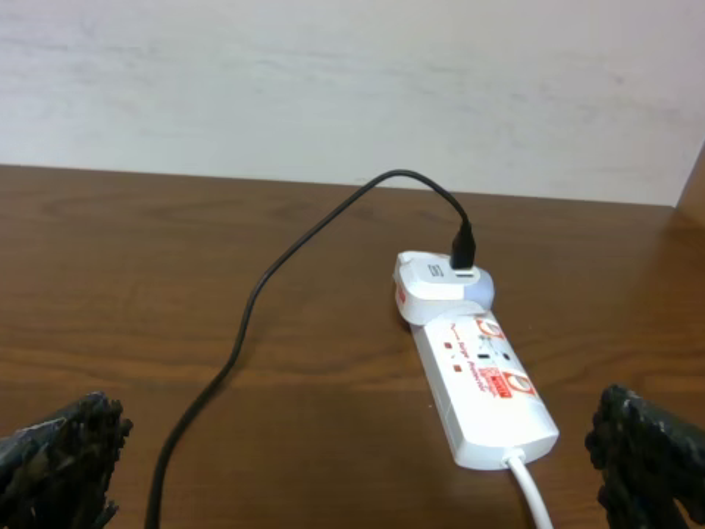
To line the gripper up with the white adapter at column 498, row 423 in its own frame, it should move 8.9 centimetres to the right and 13.0 centimetres down.
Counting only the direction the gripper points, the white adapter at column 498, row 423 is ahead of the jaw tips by 14.2 centimetres.
